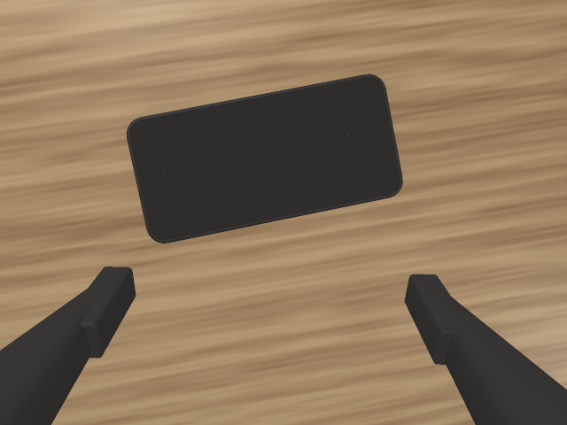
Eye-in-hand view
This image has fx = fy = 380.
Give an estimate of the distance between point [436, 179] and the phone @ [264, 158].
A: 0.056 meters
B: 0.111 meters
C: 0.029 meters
B
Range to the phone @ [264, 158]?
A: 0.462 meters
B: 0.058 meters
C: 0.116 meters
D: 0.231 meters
D
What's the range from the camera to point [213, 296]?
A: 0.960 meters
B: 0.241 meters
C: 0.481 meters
B
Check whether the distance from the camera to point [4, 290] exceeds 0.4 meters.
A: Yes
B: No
B
